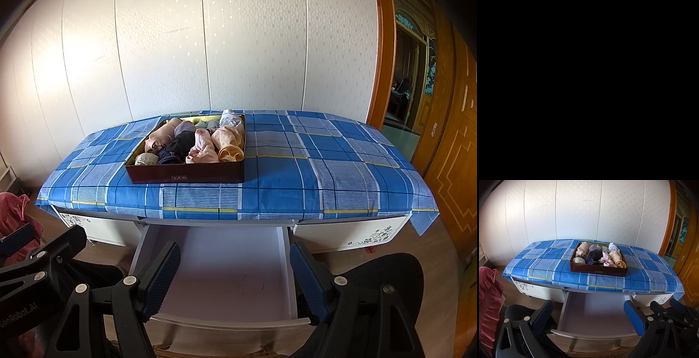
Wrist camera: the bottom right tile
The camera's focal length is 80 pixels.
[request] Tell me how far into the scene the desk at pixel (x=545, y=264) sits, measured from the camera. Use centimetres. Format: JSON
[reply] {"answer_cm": 43.9}
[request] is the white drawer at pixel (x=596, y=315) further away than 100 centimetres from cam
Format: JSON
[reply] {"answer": false}
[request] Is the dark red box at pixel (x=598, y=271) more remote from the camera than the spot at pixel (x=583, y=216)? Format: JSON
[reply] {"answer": false}
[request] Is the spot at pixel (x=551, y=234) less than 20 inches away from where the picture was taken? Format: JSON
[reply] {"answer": false}
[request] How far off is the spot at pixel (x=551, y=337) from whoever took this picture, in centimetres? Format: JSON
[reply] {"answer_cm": 49.3}
